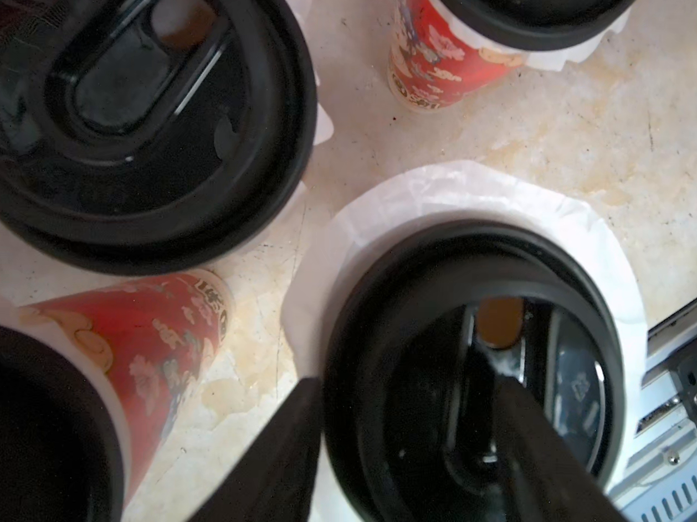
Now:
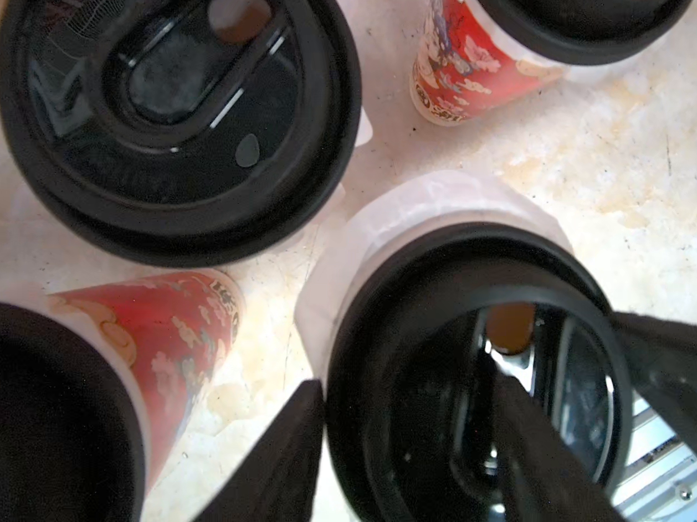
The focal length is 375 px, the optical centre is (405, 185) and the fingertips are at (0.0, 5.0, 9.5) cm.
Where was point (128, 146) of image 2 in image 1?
[77, 160]
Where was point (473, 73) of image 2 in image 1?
[441, 62]
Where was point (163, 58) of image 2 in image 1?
[108, 69]
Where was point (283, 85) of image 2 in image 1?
[232, 89]
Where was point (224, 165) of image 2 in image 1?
[178, 171]
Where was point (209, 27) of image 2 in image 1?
[154, 34]
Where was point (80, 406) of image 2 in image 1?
[54, 413]
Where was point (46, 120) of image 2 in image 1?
out of view
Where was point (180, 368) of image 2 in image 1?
[161, 370]
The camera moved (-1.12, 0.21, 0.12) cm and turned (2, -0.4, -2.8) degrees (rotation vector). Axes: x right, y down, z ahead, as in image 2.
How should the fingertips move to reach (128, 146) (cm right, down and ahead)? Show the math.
In image 1: (77, 160)
Lens distortion: small
Corrected for the turn = (77, 160) rotated by (-2, 0.4, 2.8) degrees = (84, 157)
Parallax in x = 84 - 128 = -44 px
Pixels from centre = 84 - 405 = -321 px
Depth = (focal length × move right - pixels from centre × move ahead) / parallax = (375 × (-1.12) - (-321) × 0.12) / (-44) = (-420 - (-38.52)) / (-44) = -381.48 / (-44) = 8.7 cm
Right of the camera = (x - centre x) × depth / focal length = (128 - 405) × 8.7 / 375 = -6.4 cm
Down from the camera = (y - centre y) × depth / focal length = (146 - 185) × 8.7 / 375 = -0.9 cm
Offset = (right, down, depth) - fingertips = (-6.4, -0.9, 8.7) - (0.0, 5.0, 9.5) = (-6.4, -5.9, -0.8) cm
Between the fingers? no
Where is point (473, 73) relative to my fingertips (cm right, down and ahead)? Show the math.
In image 1: (441, 62)
Lens distortion: small
Corrected for the turn = (441, 62) rotated by (-2, 0.4, 2.8) degrees = (449, 78)
Parallax in x = 449 - 473 = -24 px
Pixels from centre = 449 - 405 = 44 px
Depth = (focal length × move right - pixels from centre × move ahead) / parallax = (375 × (-1.12) - 44 × 0.12) / (-24) = (-420 - 5.28) / (-24) = -425.28 / (-24) = 17.7 cm
Right of the camera ≈ 3.2 cm
Down from the camera ≈ -5.0 cm
Offset = (right, down, depth) - fingertips = (3.2, -5.0, 17.7) - (0.0, 5.0, 9.5) = (3.2, -10.0, 8.2) cm
Between the fingers? no
